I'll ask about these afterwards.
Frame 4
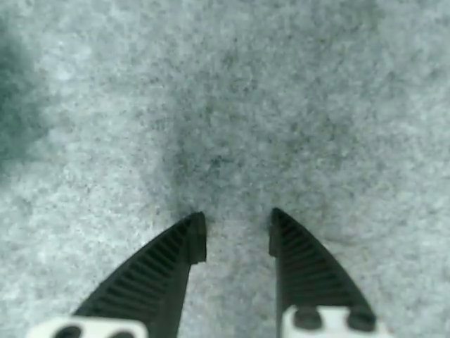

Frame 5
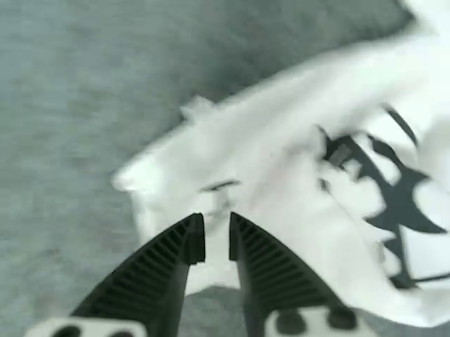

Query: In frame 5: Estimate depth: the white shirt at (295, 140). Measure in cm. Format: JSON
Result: {"answer_cm": 19.3}
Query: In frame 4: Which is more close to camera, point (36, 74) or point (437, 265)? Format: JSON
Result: {"answer": "point (36, 74)"}
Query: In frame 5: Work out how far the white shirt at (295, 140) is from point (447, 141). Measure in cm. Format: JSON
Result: {"answer_cm": 8.1}
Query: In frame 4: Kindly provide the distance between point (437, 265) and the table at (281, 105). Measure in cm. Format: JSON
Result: {"answer_cm": 9.7}
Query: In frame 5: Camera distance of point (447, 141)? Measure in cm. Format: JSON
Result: {"answer_cm": 17.6}
